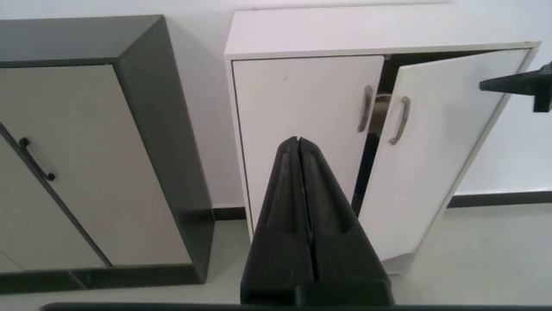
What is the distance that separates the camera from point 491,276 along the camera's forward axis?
3.068 feet

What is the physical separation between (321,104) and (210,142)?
0.476 m

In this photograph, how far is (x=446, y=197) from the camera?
683 mm

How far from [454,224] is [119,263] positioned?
117.1 centimetres

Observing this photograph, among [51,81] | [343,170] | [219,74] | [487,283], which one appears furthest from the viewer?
[487,283]

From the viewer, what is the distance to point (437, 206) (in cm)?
70.8

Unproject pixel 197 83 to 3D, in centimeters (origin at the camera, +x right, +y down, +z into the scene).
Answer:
(-21.3, -20.5, 75.9)

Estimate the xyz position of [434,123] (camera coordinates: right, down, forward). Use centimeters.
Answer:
(30.5, -6.9, 53.9)

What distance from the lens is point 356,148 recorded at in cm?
56.7

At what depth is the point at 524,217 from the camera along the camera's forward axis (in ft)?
3.559

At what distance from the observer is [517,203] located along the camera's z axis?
1.127 m

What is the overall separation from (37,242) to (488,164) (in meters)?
1.441

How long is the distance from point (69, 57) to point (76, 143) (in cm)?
17.1

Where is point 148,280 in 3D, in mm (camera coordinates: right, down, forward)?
(-415, 396, 913)

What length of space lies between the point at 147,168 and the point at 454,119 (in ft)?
2.047

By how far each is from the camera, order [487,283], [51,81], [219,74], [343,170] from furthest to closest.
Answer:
[487,283] → [219,74] → [343,170] → [51,81]

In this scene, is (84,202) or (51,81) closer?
(51,81)

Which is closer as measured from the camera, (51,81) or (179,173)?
(51,81)

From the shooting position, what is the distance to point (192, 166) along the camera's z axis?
33.24 inches

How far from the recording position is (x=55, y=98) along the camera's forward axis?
1.586 ft

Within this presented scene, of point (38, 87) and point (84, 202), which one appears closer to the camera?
point (38, 87)

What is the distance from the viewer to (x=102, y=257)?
2.608 feet

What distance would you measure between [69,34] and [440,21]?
2.364 feet
